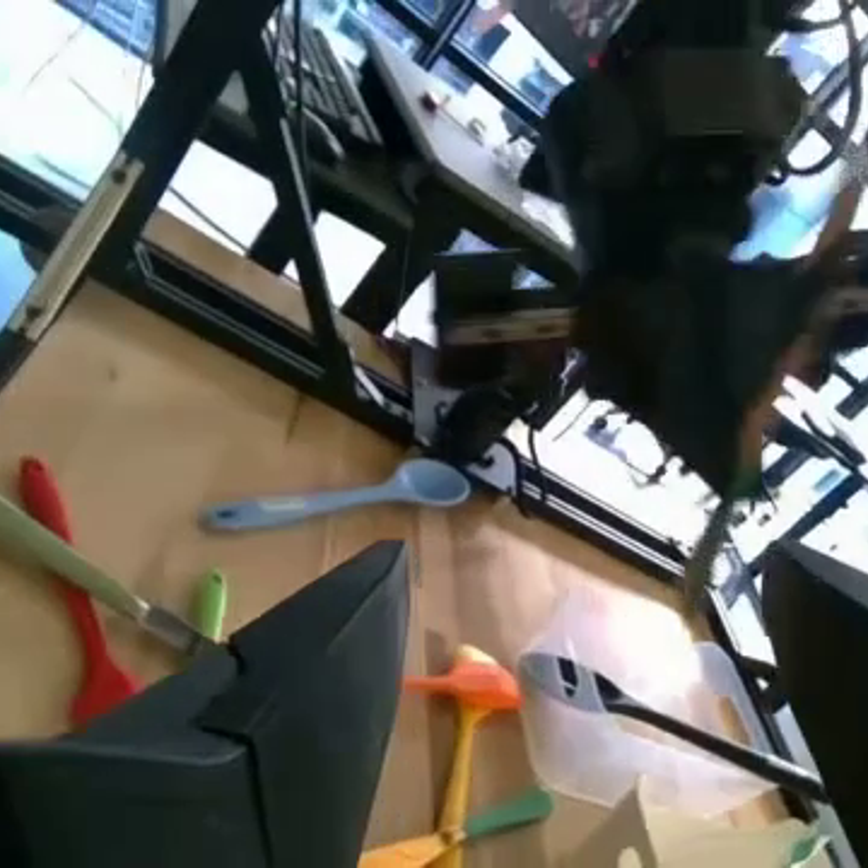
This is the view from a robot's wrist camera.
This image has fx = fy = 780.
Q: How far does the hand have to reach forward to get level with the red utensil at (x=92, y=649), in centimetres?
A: 23.3 cm
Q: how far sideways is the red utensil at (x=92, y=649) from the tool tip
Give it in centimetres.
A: left 23.1 cm
